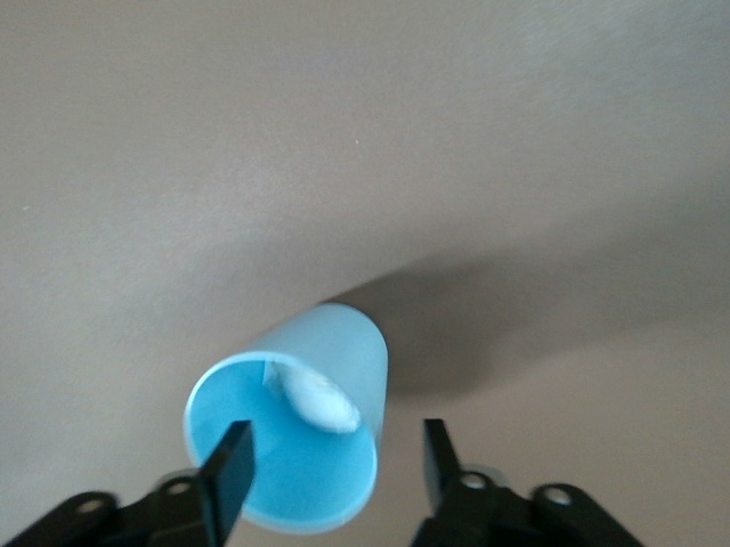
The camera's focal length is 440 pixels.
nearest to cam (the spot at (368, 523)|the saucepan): Not in this picture
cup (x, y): (290, 450)
